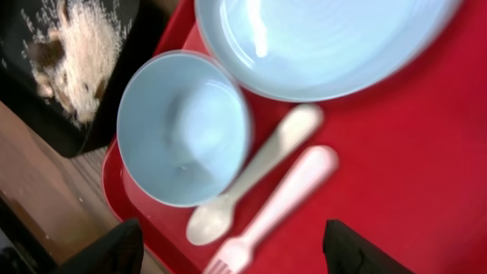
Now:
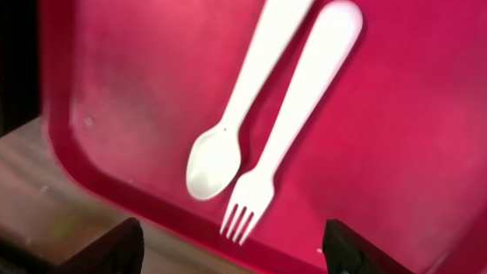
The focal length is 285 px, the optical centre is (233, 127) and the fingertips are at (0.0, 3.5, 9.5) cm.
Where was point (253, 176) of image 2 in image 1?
[238, 243]
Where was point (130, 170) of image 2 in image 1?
[150, 207]
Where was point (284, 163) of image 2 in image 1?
[264, 242]
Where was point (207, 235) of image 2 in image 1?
out of view
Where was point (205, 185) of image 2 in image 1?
[199, 234]
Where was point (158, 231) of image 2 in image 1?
[154, 261]
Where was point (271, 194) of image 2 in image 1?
[249, 261]
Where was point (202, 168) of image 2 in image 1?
[202, 222]
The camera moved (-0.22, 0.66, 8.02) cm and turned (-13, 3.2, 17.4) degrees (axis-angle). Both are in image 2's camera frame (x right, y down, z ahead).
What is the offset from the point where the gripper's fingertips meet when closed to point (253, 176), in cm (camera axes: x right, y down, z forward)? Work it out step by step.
Same point in image 1: (238, 243)
Lens distortion: small
Without the rotation = (238, 243) rotated by (13, -3.2, -17.4) degrees = (245, 170)
Disparity in x = 245 - 253 = -8 px, too small to triangulate
Depth ≈ 18.2 cm
Right of the camera = (x - centre x) * depth / focal length = (253 - 233) * 18.2 / 285 = 1.3 cm
Down from the camera = (y - centre y) * depth / focal length = (176 - 127) * 18.2 / 285 = 3.1 cm
From the fingertips = (right, down, depth) - fingertips = (1.3, 3.1, 18.2) - (0.0, 3.5, 9.5) = (1.3, -0.4, 8.7) cm
If I closed now, would that point be between the fingertips? no
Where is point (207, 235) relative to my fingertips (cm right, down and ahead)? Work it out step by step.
Same point in image 1: out of view, so can't triangulate
Depth ≈ 20.9 cm
Right of the camera = (x - centre x) * depth / focal length = (207 - 233) * 20.9 / 285 = -1.9 cm
Down from the camera = (y - centre y) * depth / focal length = (235 - 127) * 20.9 / 285 = 7.9 cm
From the fingertips = (right, down, depth) - fingertips = (-1.9, 7.9, 20.9) - (0.0, 3.5, 9.5) = (-1.9, 4.4, 11.4) cm
If I closed now, would that point be between the fingertips? no
